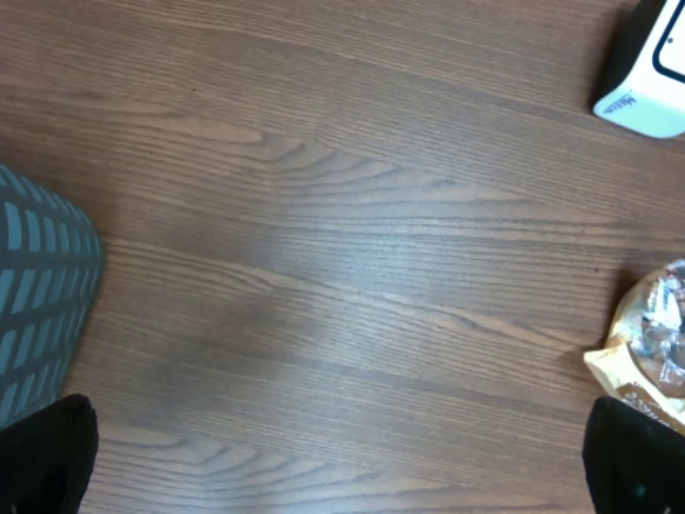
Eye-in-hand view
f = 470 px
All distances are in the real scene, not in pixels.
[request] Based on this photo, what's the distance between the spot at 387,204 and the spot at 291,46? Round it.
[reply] 17 cm.
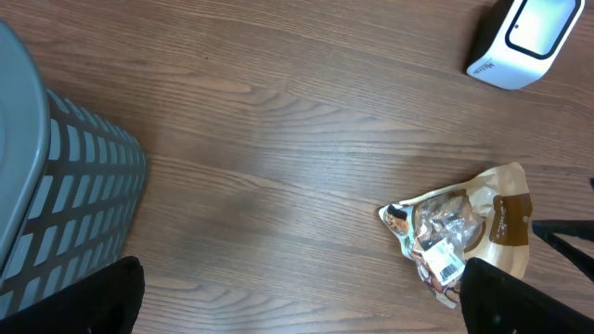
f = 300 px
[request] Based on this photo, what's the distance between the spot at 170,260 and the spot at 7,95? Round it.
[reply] 31 cm.
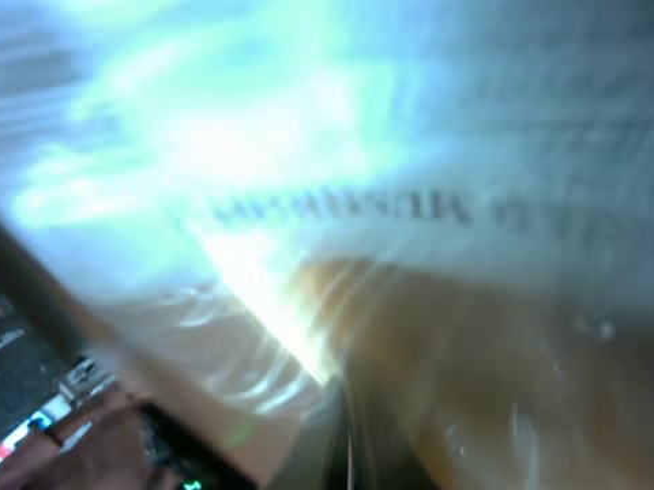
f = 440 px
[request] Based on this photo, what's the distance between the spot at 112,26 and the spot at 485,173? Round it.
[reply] 11 cm.
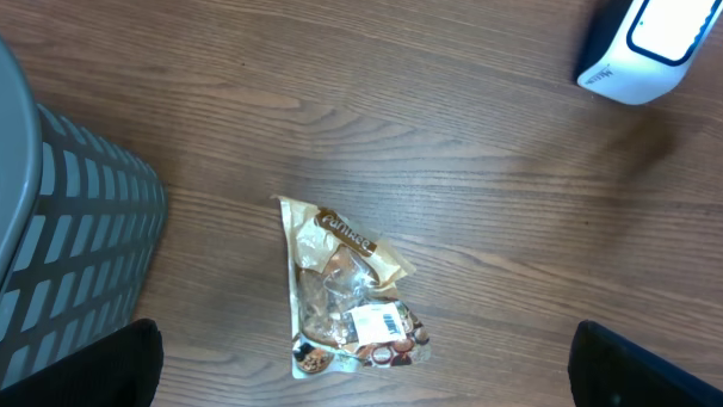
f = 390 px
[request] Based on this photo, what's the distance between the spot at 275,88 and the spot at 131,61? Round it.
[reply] 15 cm.
